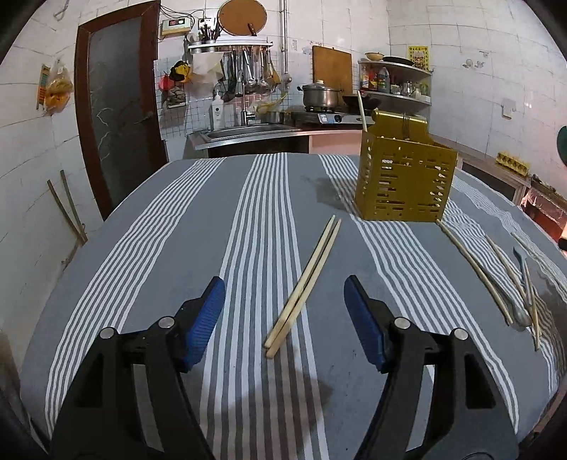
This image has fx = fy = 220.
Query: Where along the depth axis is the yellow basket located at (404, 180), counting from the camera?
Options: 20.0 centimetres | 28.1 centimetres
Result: 28.1 centimetres
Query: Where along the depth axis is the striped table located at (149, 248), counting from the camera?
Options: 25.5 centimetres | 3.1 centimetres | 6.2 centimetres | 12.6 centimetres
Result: 25.5 centimetres
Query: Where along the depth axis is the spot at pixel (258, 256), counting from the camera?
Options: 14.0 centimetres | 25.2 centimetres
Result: 25.2 centimetres
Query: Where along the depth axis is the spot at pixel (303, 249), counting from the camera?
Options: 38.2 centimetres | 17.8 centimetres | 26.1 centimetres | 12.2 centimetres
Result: 26.1 centimetres
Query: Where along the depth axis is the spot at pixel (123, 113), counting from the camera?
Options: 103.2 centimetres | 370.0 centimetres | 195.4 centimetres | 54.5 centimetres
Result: 103.2 centimetres
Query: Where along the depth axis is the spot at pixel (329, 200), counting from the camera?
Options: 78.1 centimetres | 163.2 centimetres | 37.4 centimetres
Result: 37.4 centimetres
